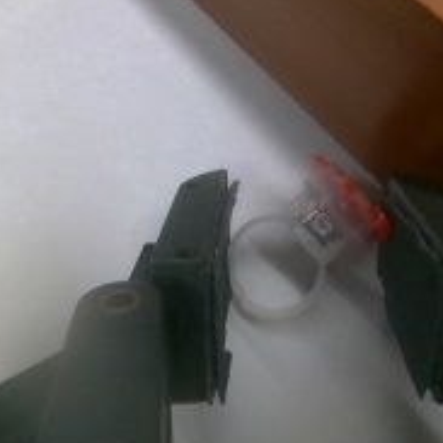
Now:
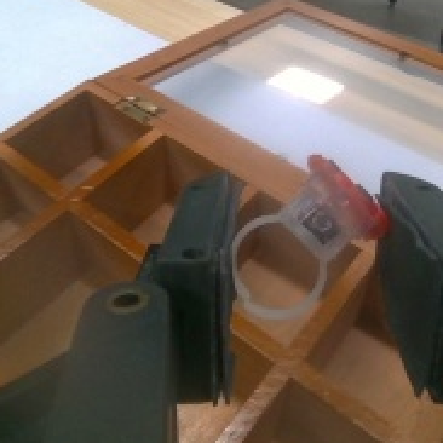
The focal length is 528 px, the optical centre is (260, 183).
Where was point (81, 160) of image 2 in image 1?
out of view
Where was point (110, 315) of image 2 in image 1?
on the gripper
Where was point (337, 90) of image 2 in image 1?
out of view
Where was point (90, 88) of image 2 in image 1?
out of view
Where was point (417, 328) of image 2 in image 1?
on the gripper
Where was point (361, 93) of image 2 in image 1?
out of view
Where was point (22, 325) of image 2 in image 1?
out of view
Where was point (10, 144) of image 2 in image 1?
out of view
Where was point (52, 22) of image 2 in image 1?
out of view
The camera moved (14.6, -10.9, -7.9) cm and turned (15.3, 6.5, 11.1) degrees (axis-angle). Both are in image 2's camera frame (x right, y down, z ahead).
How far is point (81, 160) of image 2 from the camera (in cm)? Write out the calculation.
Match in image 1: out of view, so can't triangulate
Depth ≈ 32.3 cm
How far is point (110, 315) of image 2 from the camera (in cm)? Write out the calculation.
Match in image 1: it moves with the camera, so can't triangulate
Depth ≈ 6.5 cm
